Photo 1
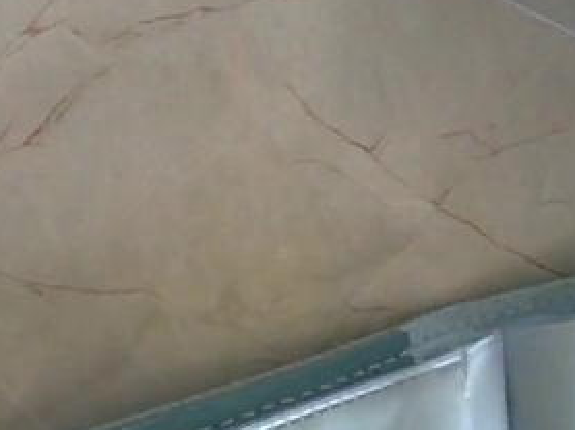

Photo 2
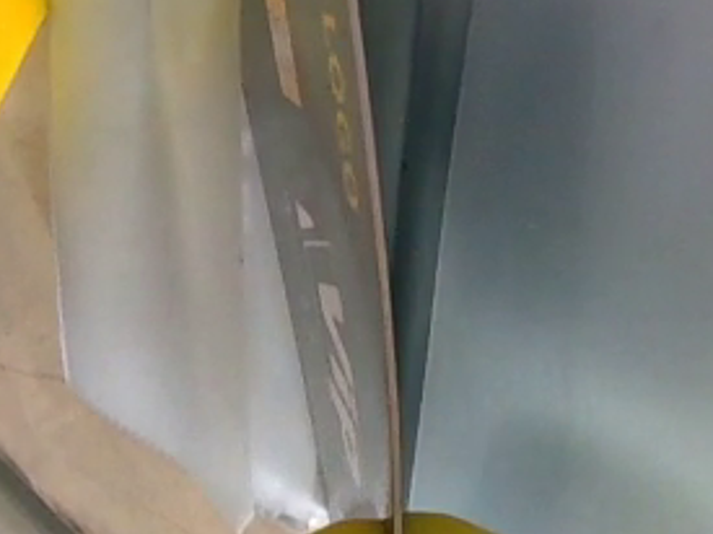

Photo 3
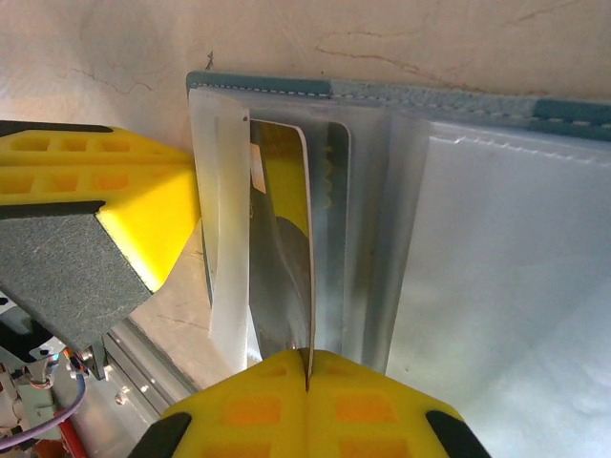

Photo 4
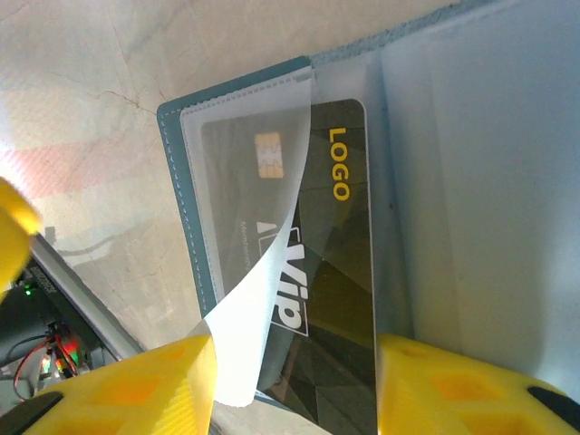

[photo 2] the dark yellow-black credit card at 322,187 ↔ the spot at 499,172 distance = 2.2 centimeters.
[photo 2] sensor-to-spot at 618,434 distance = 10.1 centimeters.
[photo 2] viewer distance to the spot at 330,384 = 12.7 centimeters.
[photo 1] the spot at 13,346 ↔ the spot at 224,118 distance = 3.9 centimeters.
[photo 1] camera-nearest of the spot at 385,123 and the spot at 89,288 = The spot at 89,288.
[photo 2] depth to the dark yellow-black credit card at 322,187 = 11.1 centimeters.
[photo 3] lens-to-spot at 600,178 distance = 6.0 centimeters.
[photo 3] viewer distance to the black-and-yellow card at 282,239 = 10.4 centimeters.
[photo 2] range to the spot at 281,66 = 11.2 centimeters.
